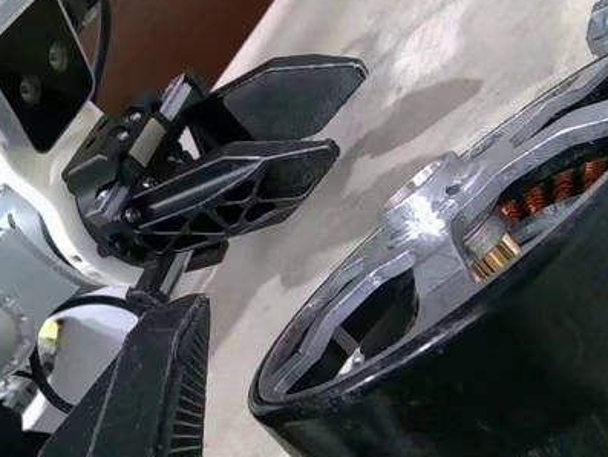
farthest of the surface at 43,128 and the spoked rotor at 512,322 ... the surface at 43,128
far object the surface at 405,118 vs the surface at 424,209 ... the surface at 405,118
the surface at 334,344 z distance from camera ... 10.9 cm
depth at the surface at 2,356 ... 23.4 cm
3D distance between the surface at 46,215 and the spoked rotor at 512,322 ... 17.3 cm
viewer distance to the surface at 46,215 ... 19.6 cm
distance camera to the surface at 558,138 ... 9.9 cm
